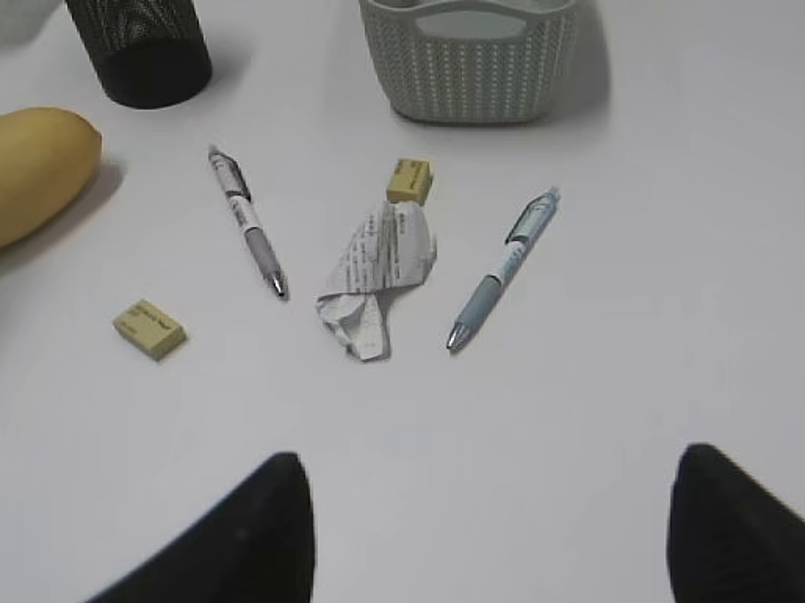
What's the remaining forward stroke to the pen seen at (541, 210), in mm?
~368mm.
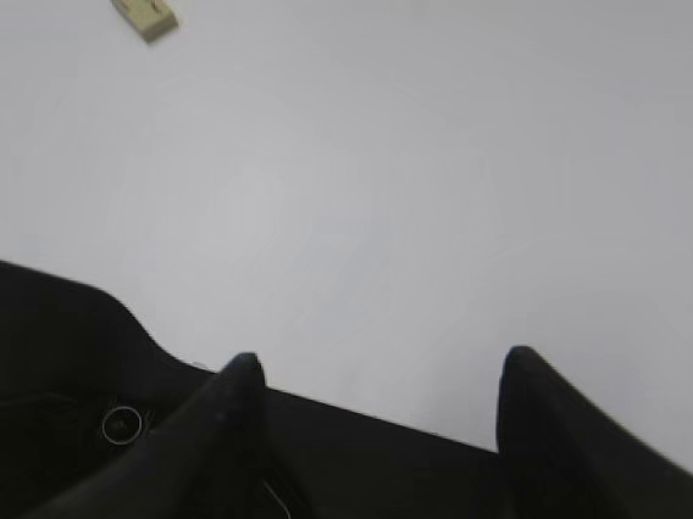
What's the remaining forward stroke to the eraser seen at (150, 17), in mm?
~253mm.
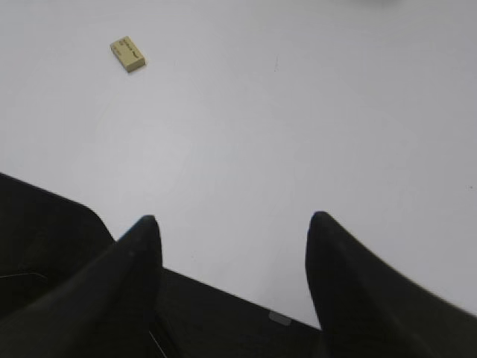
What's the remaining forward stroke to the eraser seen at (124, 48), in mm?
~285mm.
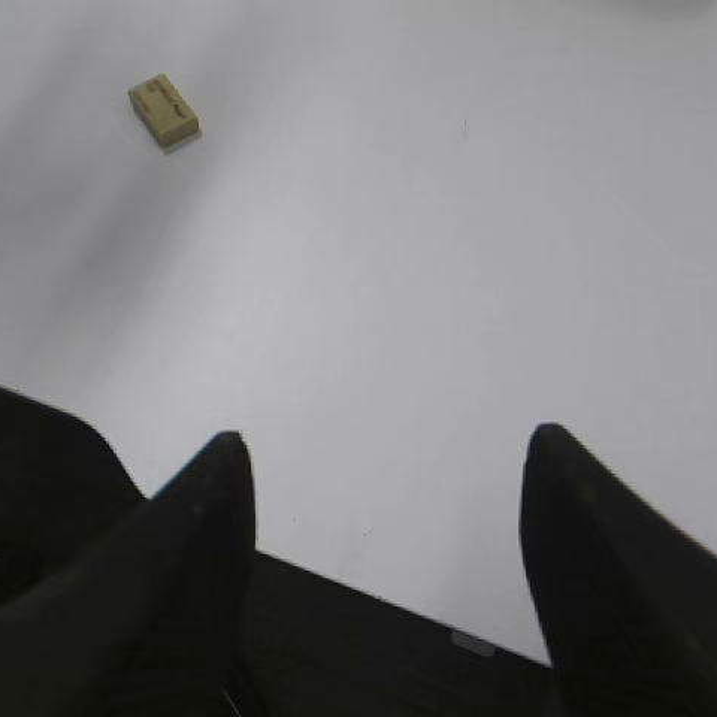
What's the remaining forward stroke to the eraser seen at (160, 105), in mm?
~279mm.
